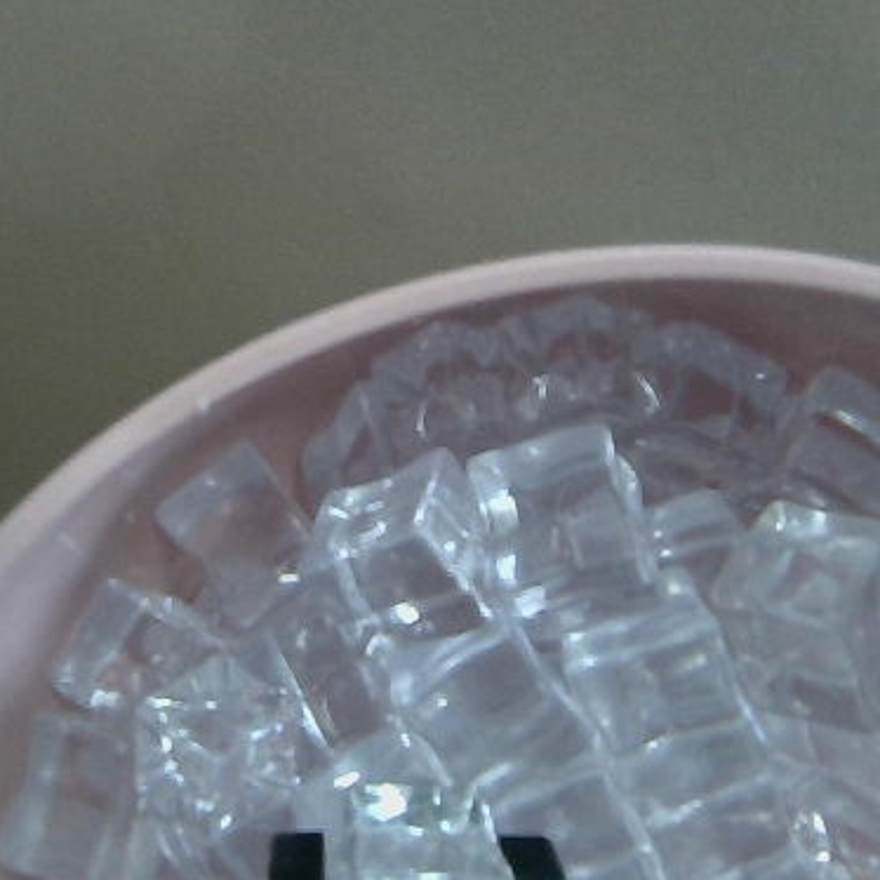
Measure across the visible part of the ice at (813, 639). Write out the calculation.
True span ≈ 3.1 cm
Endpoints: (797, 713), (842, 516)
Apparent span = sqrt((842 - 797)^2 + (713 - 516)^2) = 202 px
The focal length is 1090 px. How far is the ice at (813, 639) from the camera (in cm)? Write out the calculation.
Distance from the camera = focal length * true span / apparent span = 1090 * 3.1 / 202 = 16.7 cm
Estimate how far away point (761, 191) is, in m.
0.21
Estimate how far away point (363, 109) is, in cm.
20.8
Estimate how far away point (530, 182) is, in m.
0.21
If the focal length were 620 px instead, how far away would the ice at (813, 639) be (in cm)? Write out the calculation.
Distance from the camera = focal length * true span / apparent span = 620 * 3.1 / 202 = 9.5 cm
